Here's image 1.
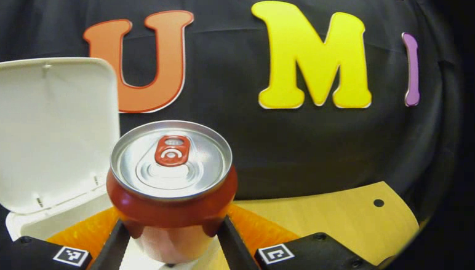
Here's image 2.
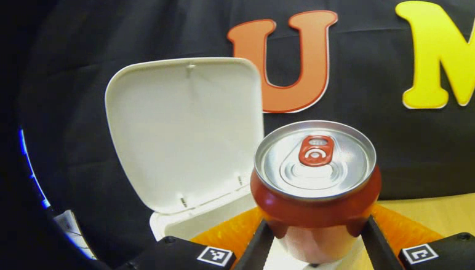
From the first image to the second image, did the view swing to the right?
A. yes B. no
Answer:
B. no
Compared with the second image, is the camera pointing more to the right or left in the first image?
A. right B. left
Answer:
A. right
